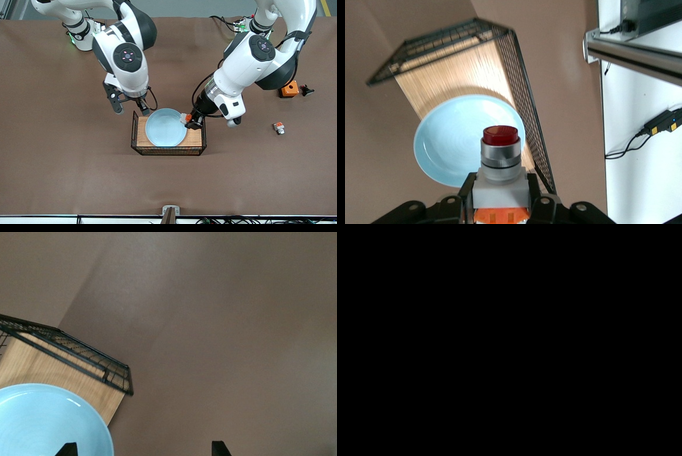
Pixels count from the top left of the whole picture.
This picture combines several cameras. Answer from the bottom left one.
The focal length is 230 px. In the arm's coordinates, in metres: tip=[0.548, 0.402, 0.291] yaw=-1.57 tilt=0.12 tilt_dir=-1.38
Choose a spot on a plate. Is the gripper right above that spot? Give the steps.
Plate: at (28, 437)
Where the gripper would land: (136, 378)
Offset right in the picture ≈ -0.133 m
Offset up in the picture ≈ -0.040 m
Picture right, in the arm's axes = (cos(yaw), sin(yaw)) = (cos(-1.57), sin(-1.57)) = (0.001, -1.000)
Picture up, in the arm's axes = (-sin(yaw), cos(yaw)) = (1.000, 0.001)
Move = offset right * picture right + offset up * picture up = -0.133 * (0.001, -1.000) + (-0.040) * (1.000, 0.001) = (-0.040, 0.133) m
New position = tip + move = (0.548, 0.402) + (-0.040, 0.133) = (0.508, 0.535) m
Length of the move = sqrt((-0.040)^2 + 0.133^2) = 0.139 m
Lined up (within 0.02 m)? 0.139 >= 0.02, so no
